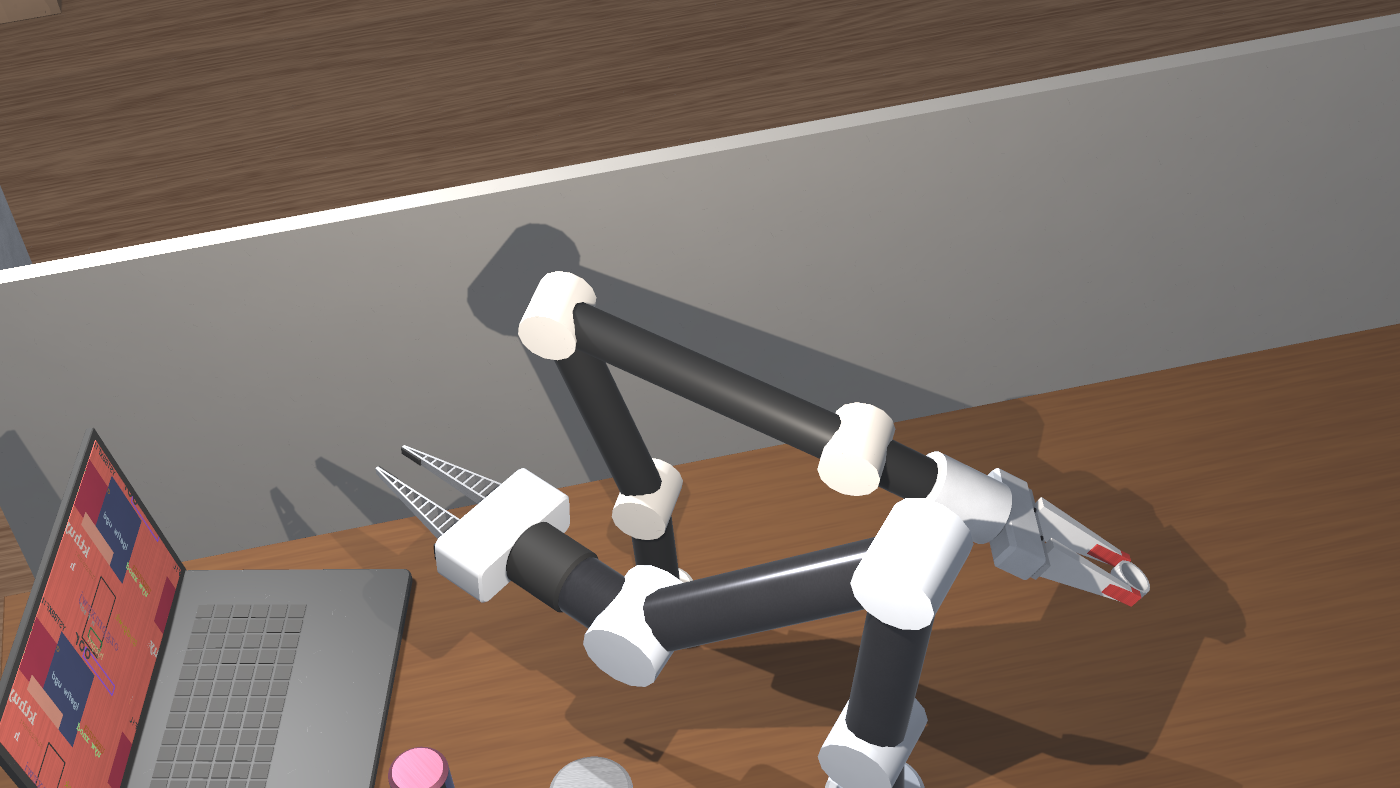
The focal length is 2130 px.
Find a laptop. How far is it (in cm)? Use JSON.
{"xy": [191, 660], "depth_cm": 210.8}
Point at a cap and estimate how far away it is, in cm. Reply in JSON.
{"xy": [1131, 576], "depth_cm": 190.1}
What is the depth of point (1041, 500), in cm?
185.2
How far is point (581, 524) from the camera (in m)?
2.209
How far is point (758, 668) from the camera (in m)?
2.065
